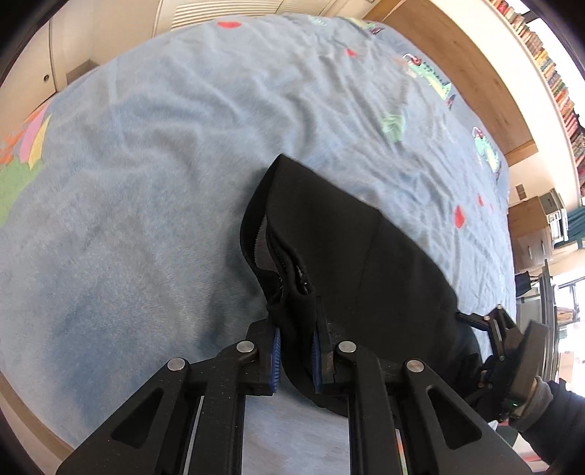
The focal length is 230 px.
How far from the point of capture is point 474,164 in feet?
1.90

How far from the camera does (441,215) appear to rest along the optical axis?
0.28 metres

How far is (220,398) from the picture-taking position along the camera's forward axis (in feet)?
0.17

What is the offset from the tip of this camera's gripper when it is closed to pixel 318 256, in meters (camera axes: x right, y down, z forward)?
(0.017, -0.024, 0.031)

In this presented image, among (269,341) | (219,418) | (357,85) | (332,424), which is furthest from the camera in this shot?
(357,85)

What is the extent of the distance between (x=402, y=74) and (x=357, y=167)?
571 millimetres

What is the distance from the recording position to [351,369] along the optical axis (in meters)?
0.07

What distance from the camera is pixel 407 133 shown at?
30.4 centimetres

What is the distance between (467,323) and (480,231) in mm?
280

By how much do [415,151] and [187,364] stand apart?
0.38 meters

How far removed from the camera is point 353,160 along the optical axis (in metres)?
0.22

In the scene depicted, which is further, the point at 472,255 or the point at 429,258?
the point at 472,255

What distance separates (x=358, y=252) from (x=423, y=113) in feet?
1.58

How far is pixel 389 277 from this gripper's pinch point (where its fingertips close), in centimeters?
10.5

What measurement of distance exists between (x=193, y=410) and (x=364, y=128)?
12.19 inches

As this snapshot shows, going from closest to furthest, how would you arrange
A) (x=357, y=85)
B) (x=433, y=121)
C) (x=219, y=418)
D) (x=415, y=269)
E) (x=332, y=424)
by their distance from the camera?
(x=219, y=418)
(x=332, y=424)
(x=415, y=269)
(x=357, y=85)
(x=433, y=121)

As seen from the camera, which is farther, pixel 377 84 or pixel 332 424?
pixel 377 84

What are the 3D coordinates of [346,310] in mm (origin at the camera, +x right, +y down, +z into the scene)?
(39, 54, 163)

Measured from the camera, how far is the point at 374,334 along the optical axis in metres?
0.17

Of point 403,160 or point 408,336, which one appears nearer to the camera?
point 408,336

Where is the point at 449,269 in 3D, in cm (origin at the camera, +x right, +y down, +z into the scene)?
(22.5, 4.1, 26.5)

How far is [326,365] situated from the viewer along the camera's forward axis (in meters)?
0.07

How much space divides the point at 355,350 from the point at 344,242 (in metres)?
0.11

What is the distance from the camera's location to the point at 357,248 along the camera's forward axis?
180 mm

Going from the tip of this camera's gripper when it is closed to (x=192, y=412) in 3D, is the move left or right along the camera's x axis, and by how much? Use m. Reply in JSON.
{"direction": "left", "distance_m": 0.036}

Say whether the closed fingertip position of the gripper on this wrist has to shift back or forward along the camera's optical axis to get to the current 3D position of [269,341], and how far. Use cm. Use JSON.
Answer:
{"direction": "back", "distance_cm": 4.8}

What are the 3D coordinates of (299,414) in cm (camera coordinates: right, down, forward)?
(0.3, 13.5, 13.3)
